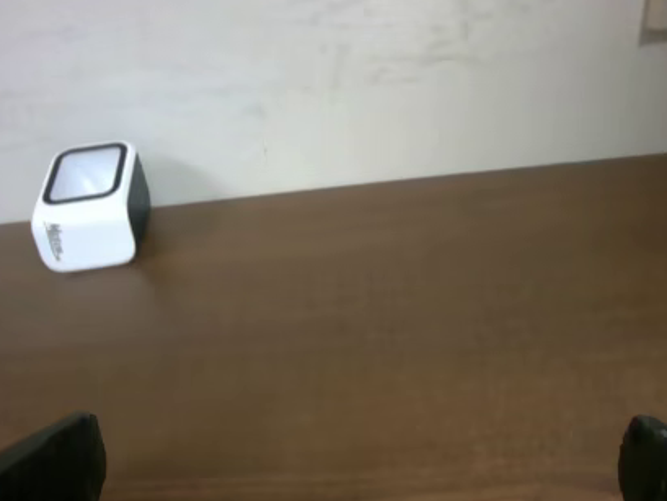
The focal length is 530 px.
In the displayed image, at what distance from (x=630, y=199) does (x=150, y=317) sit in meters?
0.466

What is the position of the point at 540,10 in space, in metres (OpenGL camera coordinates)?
(0.214, 0.247, -0.531)

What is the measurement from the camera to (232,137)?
60.6 centimetres

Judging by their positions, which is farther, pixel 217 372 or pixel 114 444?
pixel 217 372

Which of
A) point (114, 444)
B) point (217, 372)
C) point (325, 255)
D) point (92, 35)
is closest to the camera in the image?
point (114, 444)

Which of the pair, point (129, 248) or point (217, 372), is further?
point (129, 248)

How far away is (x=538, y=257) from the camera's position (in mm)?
447

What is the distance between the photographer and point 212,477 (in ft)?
0.976

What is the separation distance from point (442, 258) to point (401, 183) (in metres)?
0.173

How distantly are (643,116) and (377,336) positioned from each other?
436 millimetres

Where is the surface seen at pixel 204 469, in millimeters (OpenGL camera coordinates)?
(-72, -124, -302)

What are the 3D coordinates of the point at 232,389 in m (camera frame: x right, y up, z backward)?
(-0.067, -0.092, -0.356)

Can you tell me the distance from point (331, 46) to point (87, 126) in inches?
11.32

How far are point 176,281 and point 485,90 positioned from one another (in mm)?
379

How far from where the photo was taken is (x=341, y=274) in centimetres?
46.0

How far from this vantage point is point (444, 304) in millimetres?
407

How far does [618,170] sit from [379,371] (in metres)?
0.404

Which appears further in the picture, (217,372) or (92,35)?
(92,35)

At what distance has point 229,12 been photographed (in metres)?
0.539

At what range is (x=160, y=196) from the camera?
0.643m

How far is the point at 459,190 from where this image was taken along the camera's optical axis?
58.2cm

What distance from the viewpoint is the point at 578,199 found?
0.528 meters

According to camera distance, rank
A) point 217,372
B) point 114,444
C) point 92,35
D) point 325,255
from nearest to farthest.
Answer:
point 114,444 < point 217,372 < point 325,255 < point 92,35
